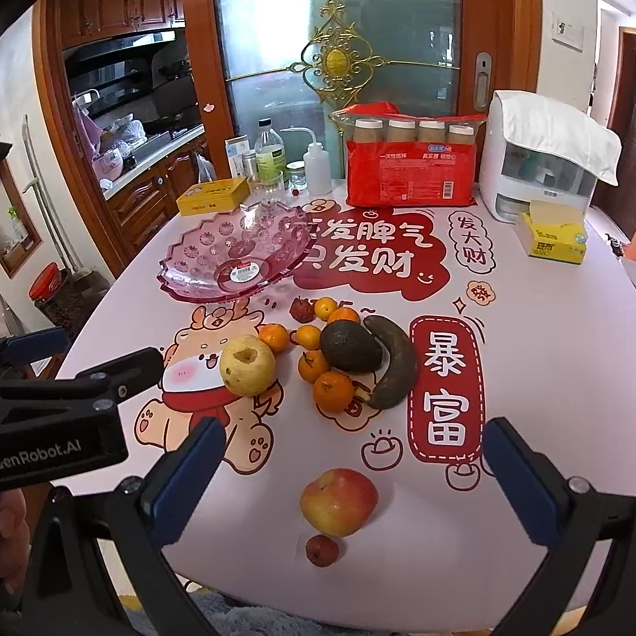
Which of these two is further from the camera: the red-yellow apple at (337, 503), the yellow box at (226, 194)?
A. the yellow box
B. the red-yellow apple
A

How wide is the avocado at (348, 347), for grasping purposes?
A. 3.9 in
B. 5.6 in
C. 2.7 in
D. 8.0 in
C

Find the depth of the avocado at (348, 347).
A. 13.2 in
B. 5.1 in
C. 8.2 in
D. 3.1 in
A

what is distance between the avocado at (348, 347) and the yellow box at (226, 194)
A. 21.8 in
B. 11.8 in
A

